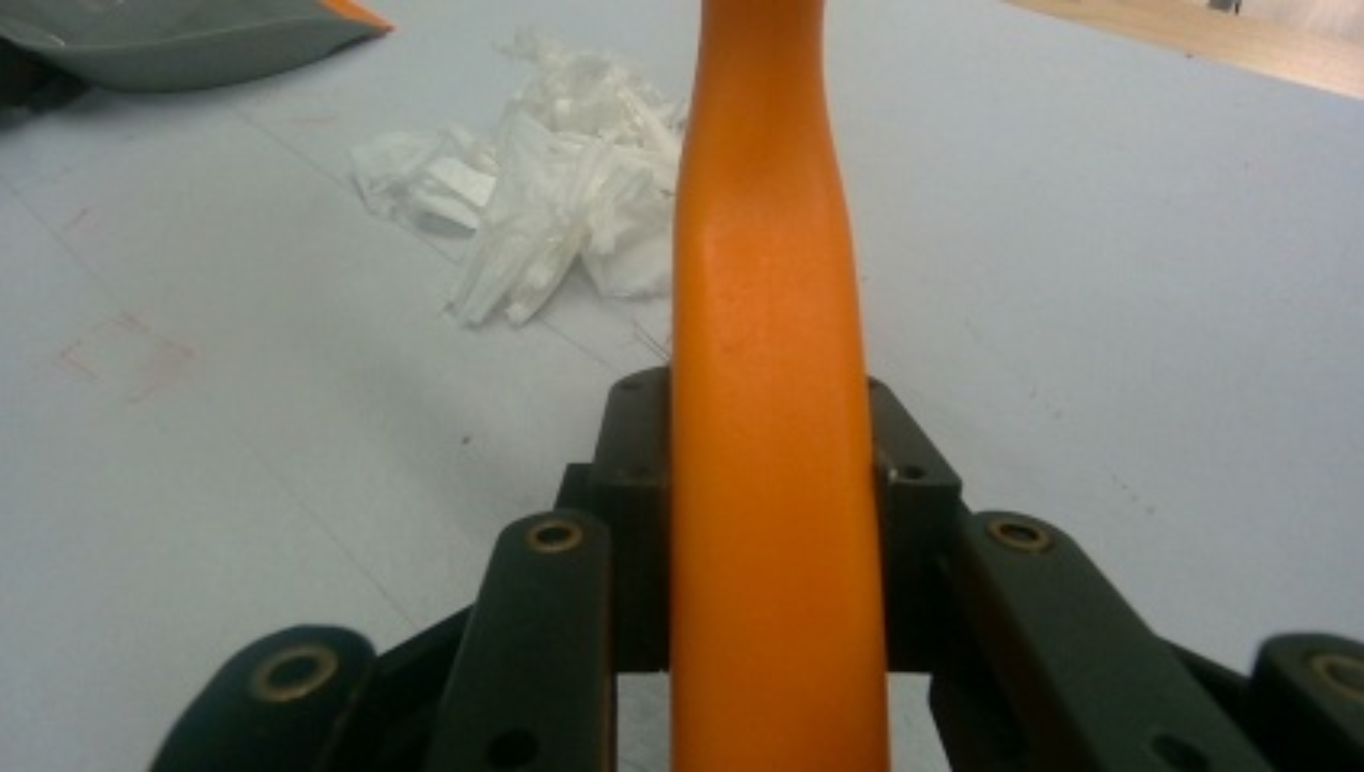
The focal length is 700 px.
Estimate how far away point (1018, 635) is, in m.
0.06
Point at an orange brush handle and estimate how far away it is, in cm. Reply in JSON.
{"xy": [780, 635], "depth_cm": 7.0}
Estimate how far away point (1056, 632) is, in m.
0.06
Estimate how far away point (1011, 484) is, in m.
0.20
